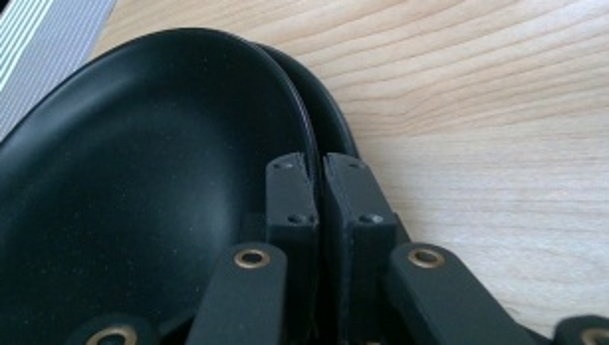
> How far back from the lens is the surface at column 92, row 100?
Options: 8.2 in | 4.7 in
8.2 in
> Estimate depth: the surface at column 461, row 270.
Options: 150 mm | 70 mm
70 mm
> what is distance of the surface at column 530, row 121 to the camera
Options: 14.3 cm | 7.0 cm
14.3 cm
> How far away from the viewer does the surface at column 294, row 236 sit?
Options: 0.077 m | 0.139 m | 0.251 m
0.077 m
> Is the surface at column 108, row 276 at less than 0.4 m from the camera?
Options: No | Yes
Yes
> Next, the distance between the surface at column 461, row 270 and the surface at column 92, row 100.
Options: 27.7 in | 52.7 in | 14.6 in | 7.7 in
7.7 in
